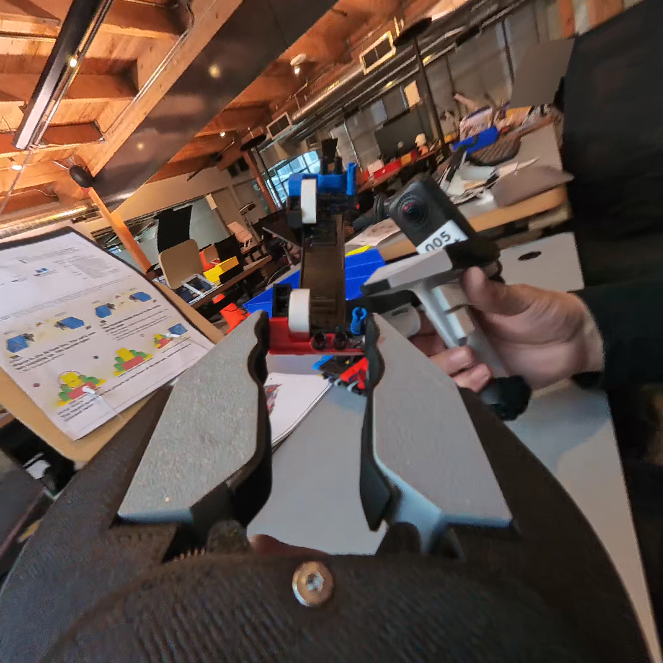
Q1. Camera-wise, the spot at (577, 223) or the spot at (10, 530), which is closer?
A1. spot at (10, 530)

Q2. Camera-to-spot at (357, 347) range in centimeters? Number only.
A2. 13.3

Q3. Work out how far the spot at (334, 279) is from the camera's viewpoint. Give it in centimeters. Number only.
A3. 16.6

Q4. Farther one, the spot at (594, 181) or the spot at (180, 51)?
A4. spot at (180, 51)

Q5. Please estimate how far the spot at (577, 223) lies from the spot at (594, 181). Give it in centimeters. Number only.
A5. 12.6

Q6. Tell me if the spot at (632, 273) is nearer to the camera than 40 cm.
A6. no

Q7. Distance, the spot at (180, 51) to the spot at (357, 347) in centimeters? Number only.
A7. 565.5

